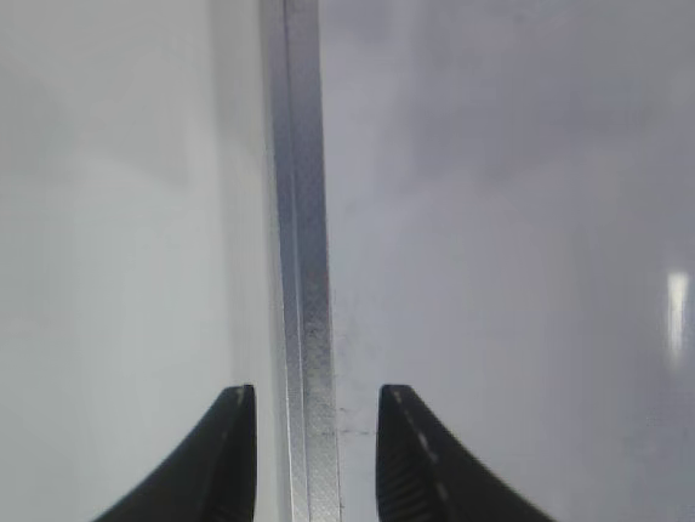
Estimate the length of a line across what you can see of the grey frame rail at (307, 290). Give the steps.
Real size ≈ 1.6 cm
Edge pixels: (282, 292), (329, 290)
Apparent size = √((329 − 282)² + (292 − 290)²) = 47 px
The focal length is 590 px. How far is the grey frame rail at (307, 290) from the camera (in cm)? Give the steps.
Depth = focal length × real size / apparent size = 590 × 1.6 / 47 = 20.1 cm
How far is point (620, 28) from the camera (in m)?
0.21
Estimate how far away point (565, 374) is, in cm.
21.4
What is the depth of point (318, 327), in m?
0.20
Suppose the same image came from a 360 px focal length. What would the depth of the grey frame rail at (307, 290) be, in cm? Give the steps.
Depth = focal length × real size / apparent size = 360 × 1.6 / 47 = 12.3 cm
